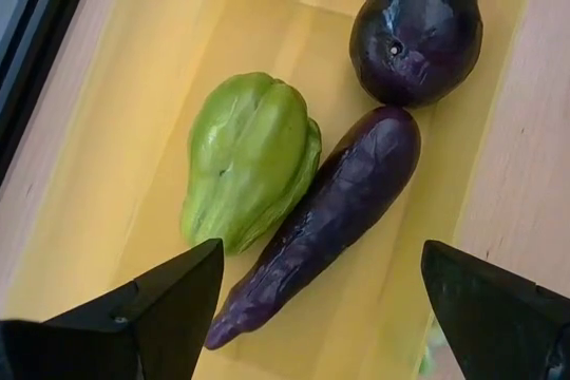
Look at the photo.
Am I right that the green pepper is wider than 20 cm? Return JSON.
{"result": false}
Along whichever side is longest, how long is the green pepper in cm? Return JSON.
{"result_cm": 9.4}
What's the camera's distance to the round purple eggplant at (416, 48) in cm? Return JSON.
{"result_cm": 16.5}
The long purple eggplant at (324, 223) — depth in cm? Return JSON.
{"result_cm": 18.1}
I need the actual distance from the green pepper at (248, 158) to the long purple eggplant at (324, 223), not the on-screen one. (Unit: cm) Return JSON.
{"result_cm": 5.3}
